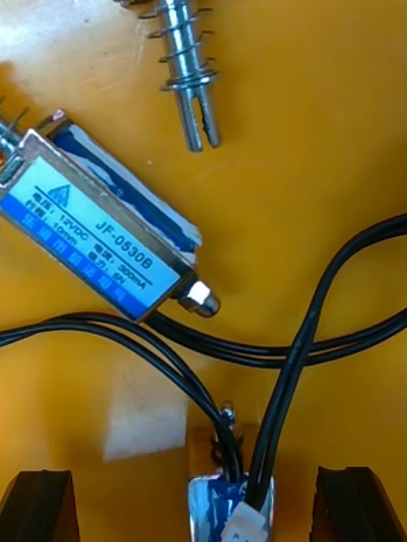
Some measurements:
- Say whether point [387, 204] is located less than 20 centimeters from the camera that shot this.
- yes
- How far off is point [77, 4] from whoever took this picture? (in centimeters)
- It's about 7.8 centimeters away.
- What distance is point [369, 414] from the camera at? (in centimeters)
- The camera is 10.7 centimeters from point [369, 414].
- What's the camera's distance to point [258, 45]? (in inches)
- The camera is 3.1 inches from point [258, 45].
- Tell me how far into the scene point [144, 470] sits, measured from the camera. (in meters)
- The depth is 0.113 meters.
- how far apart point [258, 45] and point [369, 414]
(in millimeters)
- roughly 72 millimeters
